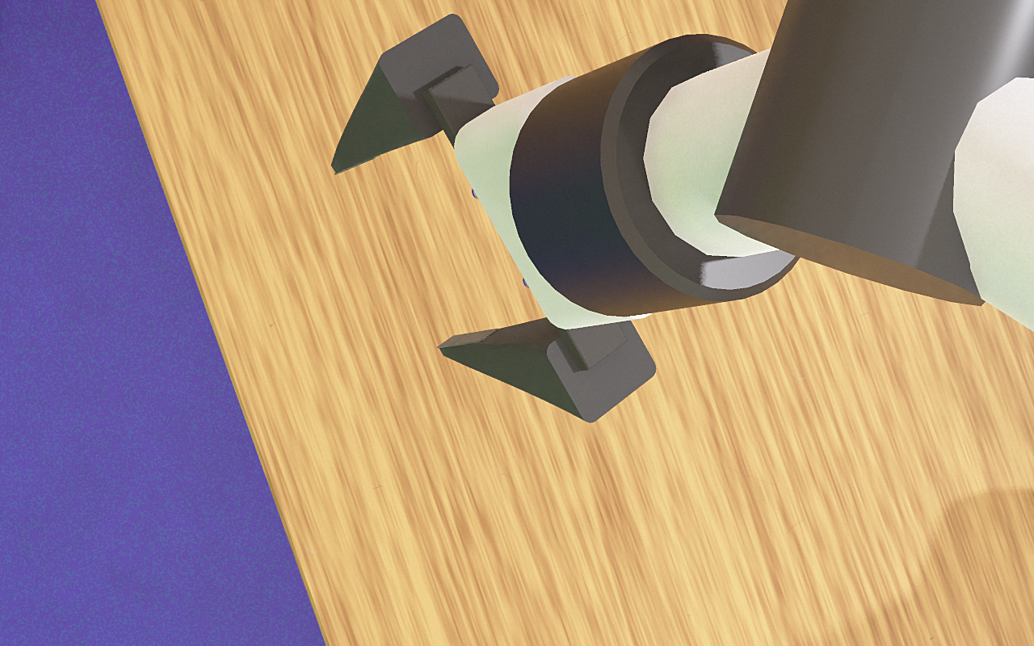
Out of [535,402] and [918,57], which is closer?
[918,57]

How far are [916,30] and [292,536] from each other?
0.463 meters

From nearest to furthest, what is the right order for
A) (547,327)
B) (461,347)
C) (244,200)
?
(547,327) < (461,347) < (244,200)

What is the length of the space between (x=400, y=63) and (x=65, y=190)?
100.0 cm

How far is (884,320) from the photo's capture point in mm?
739

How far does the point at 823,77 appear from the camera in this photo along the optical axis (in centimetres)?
35.7

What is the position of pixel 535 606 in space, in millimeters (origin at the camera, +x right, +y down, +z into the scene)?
(8, 130, 740)

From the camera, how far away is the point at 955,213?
1.152ft

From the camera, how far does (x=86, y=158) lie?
145.2 cm

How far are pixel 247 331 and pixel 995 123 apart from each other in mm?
455

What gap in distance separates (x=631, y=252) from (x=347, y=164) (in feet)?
0.670

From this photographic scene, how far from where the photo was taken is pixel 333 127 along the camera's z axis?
2.423ft

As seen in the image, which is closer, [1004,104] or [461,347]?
[1004,104]

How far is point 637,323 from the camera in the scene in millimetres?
739

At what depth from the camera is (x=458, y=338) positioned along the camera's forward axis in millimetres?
629

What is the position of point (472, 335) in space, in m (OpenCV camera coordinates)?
(-0.017, 0.005, 0.620)

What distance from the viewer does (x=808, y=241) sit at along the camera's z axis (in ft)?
1.213

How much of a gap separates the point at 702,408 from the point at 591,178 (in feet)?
1.064

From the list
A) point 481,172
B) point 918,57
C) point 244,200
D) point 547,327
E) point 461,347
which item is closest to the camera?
point 918,57

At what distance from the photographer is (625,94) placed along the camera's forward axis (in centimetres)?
43.0

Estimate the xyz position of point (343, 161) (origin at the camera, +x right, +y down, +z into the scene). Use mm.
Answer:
(-65, -61, 609)

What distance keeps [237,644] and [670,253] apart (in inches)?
43.63
